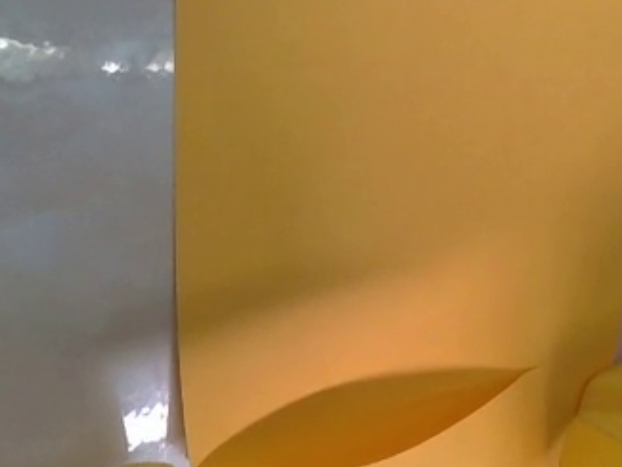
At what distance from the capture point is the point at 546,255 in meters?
0.14

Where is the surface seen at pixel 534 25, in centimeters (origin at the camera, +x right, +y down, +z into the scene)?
(3.7, -3.4, 12.2)

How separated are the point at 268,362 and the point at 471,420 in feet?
0.15

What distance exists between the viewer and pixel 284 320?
111mm

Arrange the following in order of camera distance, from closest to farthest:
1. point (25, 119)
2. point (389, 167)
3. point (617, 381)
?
point (25, 119), point (389, 167), point (617, 381)

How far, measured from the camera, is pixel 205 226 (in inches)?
3.97

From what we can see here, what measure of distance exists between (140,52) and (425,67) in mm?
43

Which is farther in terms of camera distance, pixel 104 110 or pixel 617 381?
pixel 617 381

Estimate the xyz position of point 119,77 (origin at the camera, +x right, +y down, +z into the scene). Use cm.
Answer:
(-2.2, -1.8, 9.0)

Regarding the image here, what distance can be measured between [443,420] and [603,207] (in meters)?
0.05

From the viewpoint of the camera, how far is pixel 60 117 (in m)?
0.09

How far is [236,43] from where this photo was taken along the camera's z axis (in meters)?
0.10

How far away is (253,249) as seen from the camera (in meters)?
0.10

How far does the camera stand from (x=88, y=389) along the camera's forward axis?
0.10m

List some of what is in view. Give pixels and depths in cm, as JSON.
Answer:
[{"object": "lens-shaped pocket", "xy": [356, 422], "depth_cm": 12.2}]

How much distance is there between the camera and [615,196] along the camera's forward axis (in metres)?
0.14

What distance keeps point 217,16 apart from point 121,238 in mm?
30

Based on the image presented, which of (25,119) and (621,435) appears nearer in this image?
(25,119)
